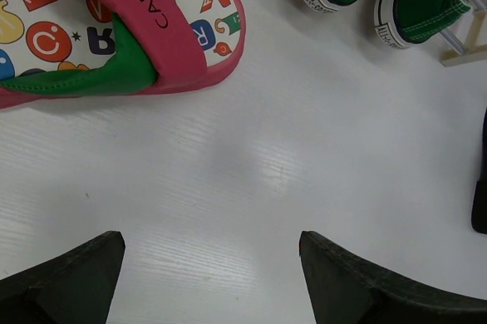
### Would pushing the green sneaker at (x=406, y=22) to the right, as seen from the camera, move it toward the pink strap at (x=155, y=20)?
No

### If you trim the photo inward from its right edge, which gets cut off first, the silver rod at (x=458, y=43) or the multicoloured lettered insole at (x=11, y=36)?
The silver rod

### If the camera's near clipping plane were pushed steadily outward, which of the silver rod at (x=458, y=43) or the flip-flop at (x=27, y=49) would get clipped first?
The flip-flop

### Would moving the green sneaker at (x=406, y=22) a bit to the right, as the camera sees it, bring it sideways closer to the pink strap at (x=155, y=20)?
No

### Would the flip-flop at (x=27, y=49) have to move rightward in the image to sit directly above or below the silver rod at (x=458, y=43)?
Yes

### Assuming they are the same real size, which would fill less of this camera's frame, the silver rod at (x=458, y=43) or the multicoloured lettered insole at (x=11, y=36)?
The silver rod

